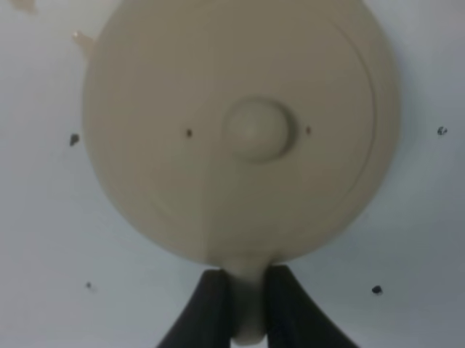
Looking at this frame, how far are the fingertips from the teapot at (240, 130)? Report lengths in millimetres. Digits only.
55

